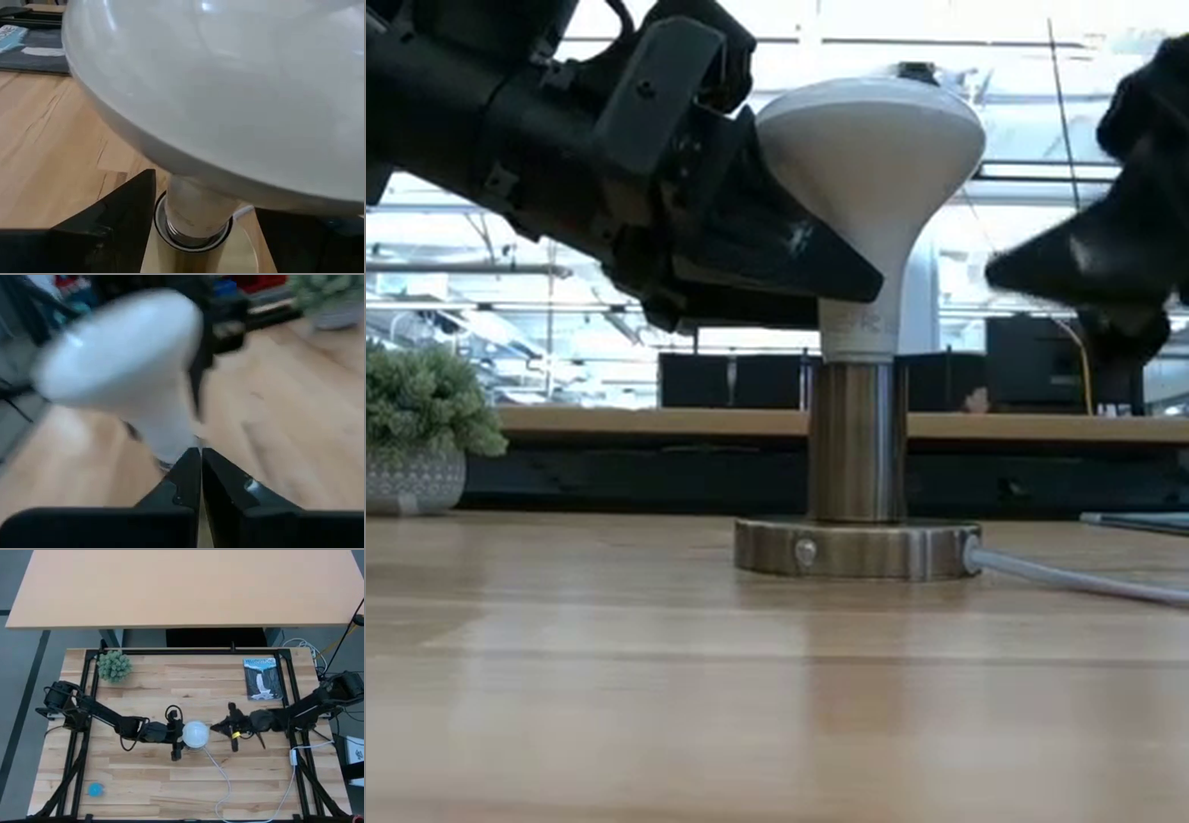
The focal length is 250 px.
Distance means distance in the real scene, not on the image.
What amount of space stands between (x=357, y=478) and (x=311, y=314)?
1.132 ft

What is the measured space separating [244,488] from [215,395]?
328 millimetres

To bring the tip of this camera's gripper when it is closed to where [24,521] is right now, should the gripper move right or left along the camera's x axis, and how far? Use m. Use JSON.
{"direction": "left", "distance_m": 0.031}

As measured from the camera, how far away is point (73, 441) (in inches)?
15.43

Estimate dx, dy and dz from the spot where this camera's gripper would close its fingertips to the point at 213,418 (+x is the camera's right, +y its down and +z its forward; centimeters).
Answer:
(3.4, -0.9, 23.1)

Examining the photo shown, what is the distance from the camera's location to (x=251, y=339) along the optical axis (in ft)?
1.756

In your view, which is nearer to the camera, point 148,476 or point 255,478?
point 255,478

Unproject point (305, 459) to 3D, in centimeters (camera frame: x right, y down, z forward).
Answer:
(12.2, 4.8, 24.2)

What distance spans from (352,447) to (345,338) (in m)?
0.275

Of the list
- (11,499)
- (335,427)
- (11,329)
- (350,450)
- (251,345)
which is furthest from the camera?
(11,329)

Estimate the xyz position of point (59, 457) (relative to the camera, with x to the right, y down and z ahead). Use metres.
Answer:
(-0.184, 0.069, 0.364)

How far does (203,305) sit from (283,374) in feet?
0.795

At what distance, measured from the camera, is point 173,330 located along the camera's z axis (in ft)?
0.340

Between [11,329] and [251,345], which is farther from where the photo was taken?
[11,329]

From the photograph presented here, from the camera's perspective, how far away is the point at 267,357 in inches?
17.63

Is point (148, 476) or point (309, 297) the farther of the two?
point (309, 297)

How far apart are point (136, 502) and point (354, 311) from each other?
467 millimetres

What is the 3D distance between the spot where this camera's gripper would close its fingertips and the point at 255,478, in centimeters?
15.3

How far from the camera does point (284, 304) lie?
2.012 feet

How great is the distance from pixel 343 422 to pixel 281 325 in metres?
0.354

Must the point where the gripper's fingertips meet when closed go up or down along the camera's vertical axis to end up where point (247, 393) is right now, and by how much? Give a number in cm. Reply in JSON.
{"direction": "up", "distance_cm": 4.6}

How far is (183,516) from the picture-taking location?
0.033 m

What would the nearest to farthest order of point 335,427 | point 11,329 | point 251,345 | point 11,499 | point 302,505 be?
1. point 302,505
2. point 335,427
3. point 11,499
4. point 251,345
5. point 11,329

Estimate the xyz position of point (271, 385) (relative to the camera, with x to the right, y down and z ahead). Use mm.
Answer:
(134, -38, 366)

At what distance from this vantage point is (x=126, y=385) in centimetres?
10.5

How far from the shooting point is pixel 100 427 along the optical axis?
0.402 meters

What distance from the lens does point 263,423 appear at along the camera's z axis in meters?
0.304
